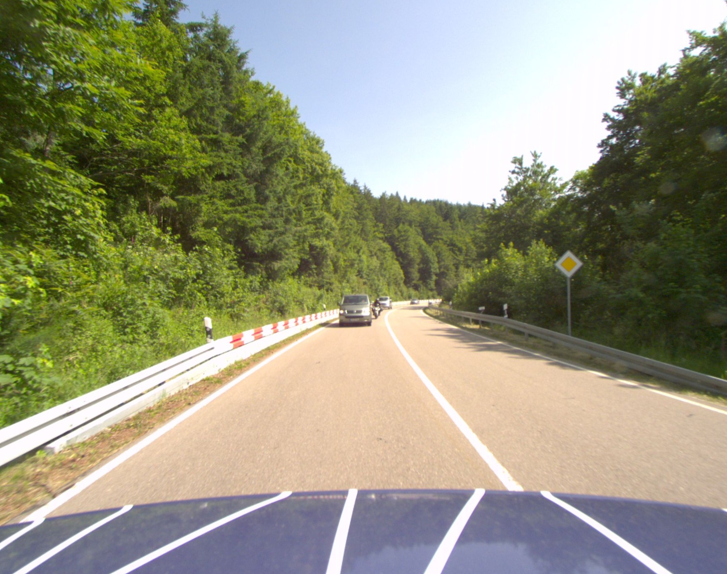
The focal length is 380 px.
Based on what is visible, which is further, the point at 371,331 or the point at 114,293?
the point at 371,331

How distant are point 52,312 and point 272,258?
2036 centimetres

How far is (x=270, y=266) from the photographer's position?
2520 centimetres

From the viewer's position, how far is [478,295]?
25174 mm

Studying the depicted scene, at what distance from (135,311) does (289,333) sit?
24.6ft

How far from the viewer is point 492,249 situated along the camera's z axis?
60.7m

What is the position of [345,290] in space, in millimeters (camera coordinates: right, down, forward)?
(-2423, 575, 48526)

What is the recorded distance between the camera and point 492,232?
6716 centimetres

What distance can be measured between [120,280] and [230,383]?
622 cm

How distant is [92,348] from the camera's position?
7.47 m

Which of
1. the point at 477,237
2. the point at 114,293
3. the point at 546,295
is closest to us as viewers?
the point at 114,293

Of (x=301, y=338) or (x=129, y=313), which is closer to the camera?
(x=129, y=313)

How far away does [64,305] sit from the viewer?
7139 mm

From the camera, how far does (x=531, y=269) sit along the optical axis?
2150cm

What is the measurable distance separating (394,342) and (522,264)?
11.7 meters

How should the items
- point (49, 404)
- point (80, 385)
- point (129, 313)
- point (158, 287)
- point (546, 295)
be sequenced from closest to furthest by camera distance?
point (49, 404), point (80, 385), point (129, 313), point (158, 287), point (546, 295)

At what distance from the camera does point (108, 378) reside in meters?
6.73

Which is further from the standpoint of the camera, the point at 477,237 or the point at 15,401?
the point at 477,237

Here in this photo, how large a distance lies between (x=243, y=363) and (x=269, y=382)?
234 cm

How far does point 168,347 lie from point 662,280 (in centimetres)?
1406

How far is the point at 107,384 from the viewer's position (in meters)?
6.57

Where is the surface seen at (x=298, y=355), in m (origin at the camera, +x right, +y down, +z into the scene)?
(-2.00, 2.11, 11.27)

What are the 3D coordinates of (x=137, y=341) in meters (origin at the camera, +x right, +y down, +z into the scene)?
(-5.10, 1.23, 8.28)
